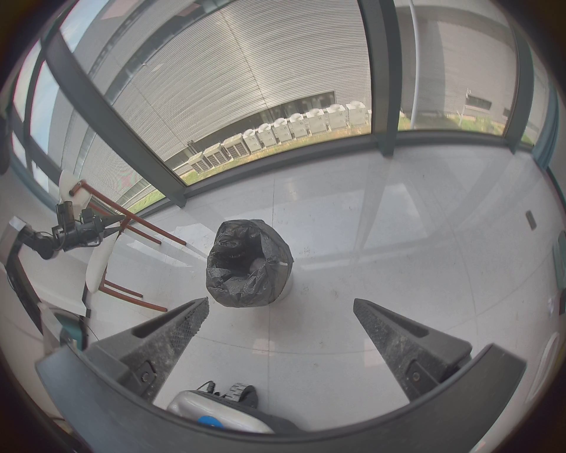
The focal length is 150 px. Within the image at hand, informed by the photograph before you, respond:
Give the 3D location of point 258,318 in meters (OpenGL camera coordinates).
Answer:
(-0.090, -0.355, -0.537)

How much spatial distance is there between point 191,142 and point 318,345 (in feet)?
4.00

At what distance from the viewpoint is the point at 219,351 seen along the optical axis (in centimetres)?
50.7

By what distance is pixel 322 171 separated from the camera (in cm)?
77.8

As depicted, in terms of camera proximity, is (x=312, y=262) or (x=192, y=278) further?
(x=192, y=278)

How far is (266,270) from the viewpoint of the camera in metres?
0.35

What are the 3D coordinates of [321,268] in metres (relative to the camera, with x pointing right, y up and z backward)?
(0.149, -0.156, -0.560)

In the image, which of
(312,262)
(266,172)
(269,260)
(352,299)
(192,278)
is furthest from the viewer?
(266,172)

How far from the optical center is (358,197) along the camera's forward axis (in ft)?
2.10

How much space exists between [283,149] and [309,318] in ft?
2.89

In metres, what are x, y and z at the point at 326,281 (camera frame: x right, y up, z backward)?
(0.161, -0.199, -0.532)

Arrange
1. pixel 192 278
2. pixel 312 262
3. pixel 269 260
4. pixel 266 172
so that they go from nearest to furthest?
pixel 269 260 → pixel 312 262 → pixel 192 278 → pixel 266 172

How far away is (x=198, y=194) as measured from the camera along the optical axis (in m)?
1.09

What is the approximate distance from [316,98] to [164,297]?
1386mm

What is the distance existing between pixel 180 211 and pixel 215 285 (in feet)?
3.25

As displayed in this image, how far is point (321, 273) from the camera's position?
55.2 centimetres

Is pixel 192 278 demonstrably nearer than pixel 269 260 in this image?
No

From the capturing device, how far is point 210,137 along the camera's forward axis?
0.78 meters

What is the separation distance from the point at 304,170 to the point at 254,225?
54.9 cm

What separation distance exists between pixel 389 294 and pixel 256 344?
0.52 meters

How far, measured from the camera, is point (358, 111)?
637 millimetres

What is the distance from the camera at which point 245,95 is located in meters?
0.59

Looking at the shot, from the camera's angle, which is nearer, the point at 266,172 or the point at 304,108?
the point at 304,108
